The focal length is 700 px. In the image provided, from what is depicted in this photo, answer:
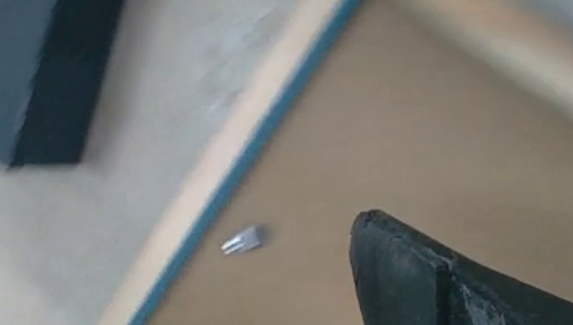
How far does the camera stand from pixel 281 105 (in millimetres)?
276

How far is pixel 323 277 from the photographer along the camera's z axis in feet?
0.884

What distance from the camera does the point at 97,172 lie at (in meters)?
0.331

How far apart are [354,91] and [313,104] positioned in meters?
0.017

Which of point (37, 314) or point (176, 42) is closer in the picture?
point (176, 42)

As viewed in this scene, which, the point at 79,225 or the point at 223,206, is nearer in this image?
the point at 223,206

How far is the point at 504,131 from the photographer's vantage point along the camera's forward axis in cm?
23.7

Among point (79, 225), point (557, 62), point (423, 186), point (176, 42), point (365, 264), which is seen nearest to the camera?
point (365, 264)

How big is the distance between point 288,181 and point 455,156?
6.4cm

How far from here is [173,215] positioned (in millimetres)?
304

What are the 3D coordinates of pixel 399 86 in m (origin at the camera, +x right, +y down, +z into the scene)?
(0.038, -0.026, 0.254)

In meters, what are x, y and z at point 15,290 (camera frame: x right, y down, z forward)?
(-0.148, 0.070, 0.364)

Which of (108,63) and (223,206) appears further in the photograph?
(108,63)

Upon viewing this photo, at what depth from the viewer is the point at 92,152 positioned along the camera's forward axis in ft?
1.091

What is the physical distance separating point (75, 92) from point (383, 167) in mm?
146

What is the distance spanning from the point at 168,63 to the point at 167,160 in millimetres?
43

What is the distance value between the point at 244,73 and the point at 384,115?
2.47 inches

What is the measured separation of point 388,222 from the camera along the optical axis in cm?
13.9

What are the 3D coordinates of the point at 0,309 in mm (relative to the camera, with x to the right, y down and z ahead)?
(-159, 83, 372)

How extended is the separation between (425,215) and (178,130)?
11.3cm

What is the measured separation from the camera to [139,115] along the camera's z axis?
316 millimetres

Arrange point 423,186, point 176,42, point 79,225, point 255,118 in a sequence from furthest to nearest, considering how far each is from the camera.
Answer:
point 79,225 > point 176,42 > point 255,118 > point 423,186

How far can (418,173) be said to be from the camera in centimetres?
25.1
